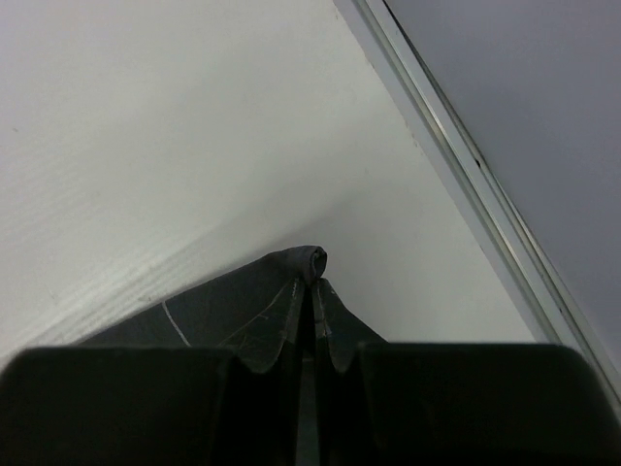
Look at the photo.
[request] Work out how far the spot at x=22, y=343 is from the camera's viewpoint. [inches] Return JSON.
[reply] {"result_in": 7.2}
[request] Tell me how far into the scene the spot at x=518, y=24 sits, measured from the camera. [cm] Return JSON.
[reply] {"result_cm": 20.2}
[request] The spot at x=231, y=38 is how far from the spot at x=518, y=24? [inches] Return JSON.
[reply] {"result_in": 6.1}
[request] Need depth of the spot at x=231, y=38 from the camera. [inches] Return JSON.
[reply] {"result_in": 8.3}
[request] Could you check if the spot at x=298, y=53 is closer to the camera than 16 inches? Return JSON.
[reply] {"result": true}
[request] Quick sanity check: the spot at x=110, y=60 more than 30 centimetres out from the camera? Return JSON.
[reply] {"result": false}
